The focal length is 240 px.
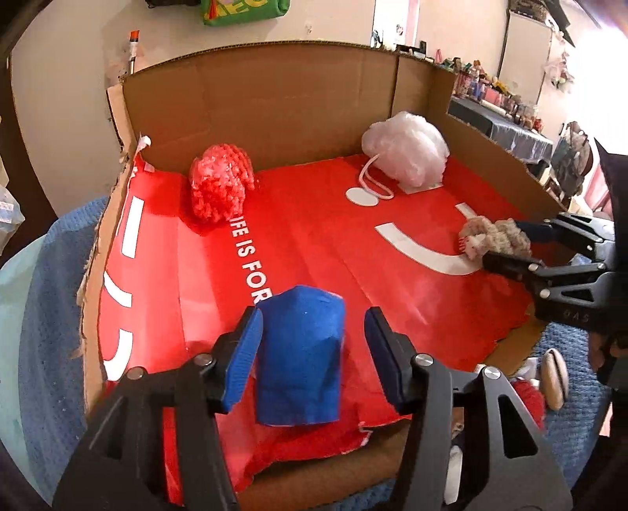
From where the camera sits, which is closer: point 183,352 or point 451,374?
point 451,374

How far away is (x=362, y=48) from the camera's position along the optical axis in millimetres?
177

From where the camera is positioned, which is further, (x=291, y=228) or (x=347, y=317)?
(x=291, y=228)

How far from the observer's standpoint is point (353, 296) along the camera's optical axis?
0.499 feet

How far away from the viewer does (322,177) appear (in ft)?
0.79

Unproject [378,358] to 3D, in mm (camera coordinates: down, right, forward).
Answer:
(45, 28, 93)

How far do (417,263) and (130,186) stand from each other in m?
0.23

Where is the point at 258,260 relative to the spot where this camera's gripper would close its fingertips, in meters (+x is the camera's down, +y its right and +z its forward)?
(-0.028, -0.038, 0.039)

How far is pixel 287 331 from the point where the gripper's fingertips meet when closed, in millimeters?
17

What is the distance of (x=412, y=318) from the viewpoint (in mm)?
141

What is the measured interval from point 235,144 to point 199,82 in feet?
0.24

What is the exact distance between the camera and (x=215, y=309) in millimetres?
139

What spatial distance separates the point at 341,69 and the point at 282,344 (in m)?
0.24

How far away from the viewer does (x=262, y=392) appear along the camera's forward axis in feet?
0.34

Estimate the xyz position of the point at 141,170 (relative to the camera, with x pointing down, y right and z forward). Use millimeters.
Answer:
(-70, -149, 166)

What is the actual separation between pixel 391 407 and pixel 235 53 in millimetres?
268

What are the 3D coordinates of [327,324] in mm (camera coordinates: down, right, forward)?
(39, 8, 126)

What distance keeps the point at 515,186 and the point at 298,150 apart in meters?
0.24

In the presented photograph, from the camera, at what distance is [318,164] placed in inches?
10.21

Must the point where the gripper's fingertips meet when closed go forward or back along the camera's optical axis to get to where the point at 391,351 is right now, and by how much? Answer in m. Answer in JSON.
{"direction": "back", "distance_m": 0.049}

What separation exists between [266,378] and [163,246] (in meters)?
0.11

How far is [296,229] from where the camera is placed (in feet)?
0.62

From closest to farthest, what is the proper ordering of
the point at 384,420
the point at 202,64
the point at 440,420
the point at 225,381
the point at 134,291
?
the point at 440,420 → the point at 225,381 → the point at 384,420 → the point at 134,291 → the point at 202,64

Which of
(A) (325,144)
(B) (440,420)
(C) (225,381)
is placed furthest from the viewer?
(A) (325,144)

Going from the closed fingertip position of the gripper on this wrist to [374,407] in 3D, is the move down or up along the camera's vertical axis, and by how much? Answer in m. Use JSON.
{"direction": "down", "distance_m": 0.044}

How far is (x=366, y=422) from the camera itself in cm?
9.1

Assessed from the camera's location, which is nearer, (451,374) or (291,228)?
(451,374)
